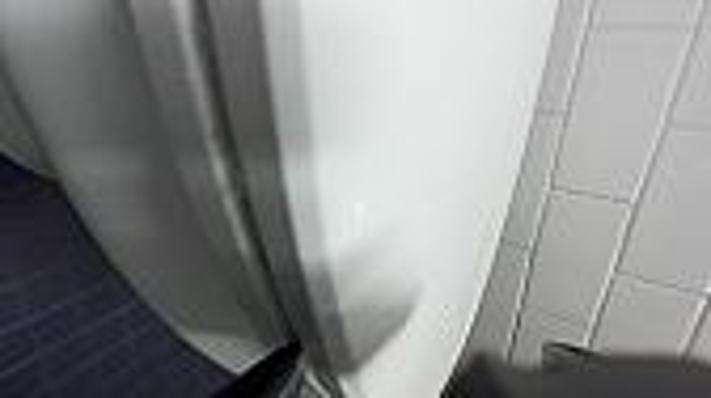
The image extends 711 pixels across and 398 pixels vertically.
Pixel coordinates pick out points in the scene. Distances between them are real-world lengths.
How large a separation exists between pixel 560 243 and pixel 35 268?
60.0cm

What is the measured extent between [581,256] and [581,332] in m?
0.094

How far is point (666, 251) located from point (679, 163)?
0.086 metres

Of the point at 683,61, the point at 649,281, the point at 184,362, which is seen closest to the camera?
the point at 683,61

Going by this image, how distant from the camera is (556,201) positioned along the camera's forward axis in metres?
0.395

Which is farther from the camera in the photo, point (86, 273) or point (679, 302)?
point (86, 273)

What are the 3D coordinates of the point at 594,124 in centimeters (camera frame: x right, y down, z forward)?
(23.1, -8.0, 35.8)

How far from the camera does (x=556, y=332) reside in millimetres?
439

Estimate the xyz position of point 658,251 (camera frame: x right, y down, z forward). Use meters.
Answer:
(0.297, 0.041, 0.364)

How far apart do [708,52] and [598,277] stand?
0.723 ft

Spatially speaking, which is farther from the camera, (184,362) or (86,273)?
(184,362)

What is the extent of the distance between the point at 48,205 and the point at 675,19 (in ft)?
2.149

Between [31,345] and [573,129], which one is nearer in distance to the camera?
[573,129]

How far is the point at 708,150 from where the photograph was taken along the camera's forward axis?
32.3cm

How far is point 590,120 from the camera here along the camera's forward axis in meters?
0.359

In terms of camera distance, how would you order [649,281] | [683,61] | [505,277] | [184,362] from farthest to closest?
1. [184,362]
2. [505,277]
3. [649,281]
4. [683,61]

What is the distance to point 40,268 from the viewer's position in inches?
17.75

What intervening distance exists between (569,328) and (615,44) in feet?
0.976

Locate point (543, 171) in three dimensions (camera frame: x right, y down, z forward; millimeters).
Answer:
(201, -40, 393)

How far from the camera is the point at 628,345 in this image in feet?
1.328

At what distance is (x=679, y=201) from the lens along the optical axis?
0.344 metres

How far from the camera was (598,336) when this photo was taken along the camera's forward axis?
41.7 cm

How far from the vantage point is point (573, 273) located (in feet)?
1.343
